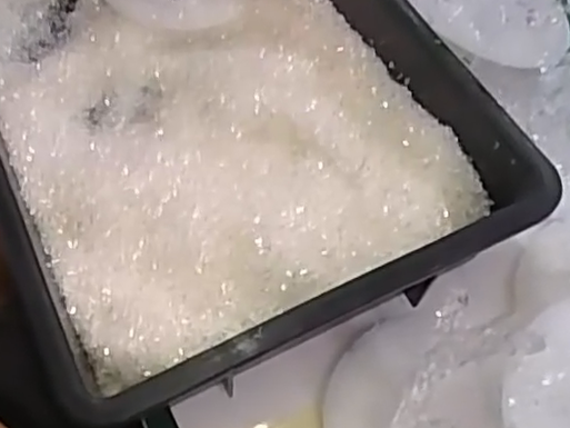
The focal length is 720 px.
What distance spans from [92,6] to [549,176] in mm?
345

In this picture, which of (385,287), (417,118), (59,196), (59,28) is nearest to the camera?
(385,287)

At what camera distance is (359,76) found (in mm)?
469

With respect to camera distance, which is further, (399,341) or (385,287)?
(399,341)

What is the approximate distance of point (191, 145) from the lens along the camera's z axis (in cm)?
44.1

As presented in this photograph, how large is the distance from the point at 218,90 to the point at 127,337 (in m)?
0.177

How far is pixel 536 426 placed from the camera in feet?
1.214

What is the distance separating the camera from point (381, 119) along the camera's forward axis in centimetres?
45.5

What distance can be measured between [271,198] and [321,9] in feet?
0.523

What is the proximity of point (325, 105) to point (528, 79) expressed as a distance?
0.134 meters

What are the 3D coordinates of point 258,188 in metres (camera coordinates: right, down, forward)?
(-0.016, -0.015, 0.428)

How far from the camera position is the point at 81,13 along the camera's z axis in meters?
0.533

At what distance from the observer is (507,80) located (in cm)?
48.8

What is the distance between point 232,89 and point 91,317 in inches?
6.89

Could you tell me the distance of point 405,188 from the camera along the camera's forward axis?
429 millimetres

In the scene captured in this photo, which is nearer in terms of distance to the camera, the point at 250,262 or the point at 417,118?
the point at 250,262

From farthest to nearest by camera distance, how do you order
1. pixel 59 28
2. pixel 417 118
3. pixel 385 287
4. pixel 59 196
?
pixel 59 28, pixel 417 118, pixel 59 196, pixel 385 287

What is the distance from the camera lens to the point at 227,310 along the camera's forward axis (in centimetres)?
39.3

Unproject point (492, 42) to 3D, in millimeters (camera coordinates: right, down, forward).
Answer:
(128, -108, 467)

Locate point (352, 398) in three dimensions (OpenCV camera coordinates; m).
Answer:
(0.036, 0.102, 0.418)

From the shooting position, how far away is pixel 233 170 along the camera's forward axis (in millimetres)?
435

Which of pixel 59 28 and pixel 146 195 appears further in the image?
pixel 59 28
